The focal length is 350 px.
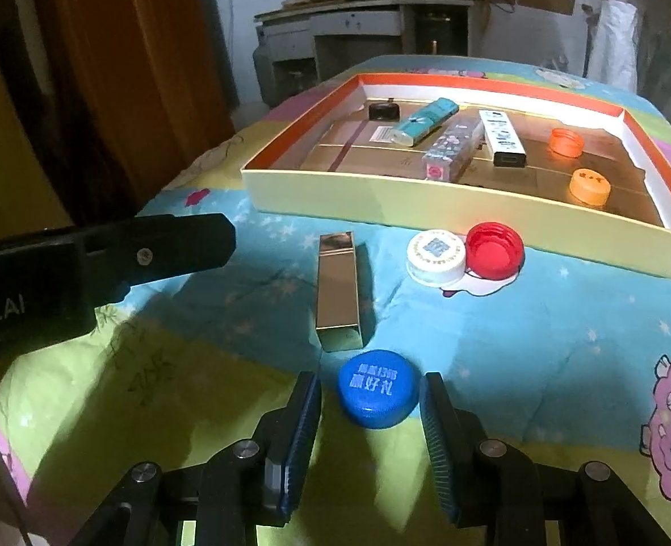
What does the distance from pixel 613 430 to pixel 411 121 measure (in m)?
0.25

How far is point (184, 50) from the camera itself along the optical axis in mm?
271

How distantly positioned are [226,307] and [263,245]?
48mm

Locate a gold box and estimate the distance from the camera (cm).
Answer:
(339,291), 15.4 cm

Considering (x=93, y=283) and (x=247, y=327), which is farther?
(x=247, y=327)

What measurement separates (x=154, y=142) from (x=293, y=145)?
146mm

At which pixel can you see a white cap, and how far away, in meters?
(434, 256), 0.163 meters

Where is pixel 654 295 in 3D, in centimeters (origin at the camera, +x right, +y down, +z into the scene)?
(17.1, 1.0, 13.0)

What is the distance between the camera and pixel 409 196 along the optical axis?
18.0 cm

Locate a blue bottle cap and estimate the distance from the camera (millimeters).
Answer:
(376, 390), 117 millimeters

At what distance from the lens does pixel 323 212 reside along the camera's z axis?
21.4 cm

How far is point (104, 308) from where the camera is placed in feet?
0.64

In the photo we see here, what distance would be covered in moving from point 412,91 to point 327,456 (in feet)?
1.17

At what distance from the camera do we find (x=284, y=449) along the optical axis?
7.8cm

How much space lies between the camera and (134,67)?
0.24m

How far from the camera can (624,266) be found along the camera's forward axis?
147 mm

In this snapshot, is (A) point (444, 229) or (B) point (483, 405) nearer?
(B) point (483, 405)

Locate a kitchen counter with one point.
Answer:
(374, 15)

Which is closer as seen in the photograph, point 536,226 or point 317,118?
point 536,226

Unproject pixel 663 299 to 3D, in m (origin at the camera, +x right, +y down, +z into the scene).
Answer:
(0.177, 0.012, 0.127)

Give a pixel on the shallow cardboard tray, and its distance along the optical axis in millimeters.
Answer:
[374, 196], 189 millimeters

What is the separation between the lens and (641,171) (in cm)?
20.2
